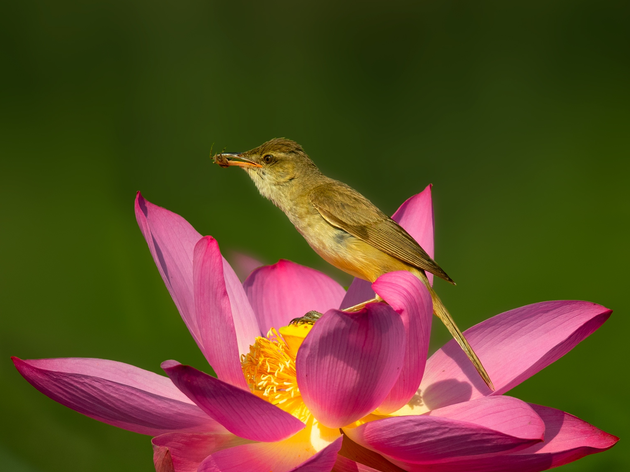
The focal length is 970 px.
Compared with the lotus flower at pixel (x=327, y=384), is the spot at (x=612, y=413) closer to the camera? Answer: no
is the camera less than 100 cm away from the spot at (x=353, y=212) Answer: yes
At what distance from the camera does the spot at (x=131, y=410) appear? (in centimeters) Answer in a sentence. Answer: The spot at (x=131, y=410) is at a depth of 43.7 cm.
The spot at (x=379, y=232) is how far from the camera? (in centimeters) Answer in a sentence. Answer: The spot at (x=379, y=232) lies at roughly 61.8 cm from the camera.
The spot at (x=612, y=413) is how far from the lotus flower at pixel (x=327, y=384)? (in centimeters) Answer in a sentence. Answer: In the real scene, the lotus flower at pixel (x=327, y=384) and the spot at (x=612, y=413) are separated by 30.6 cm, point to point.
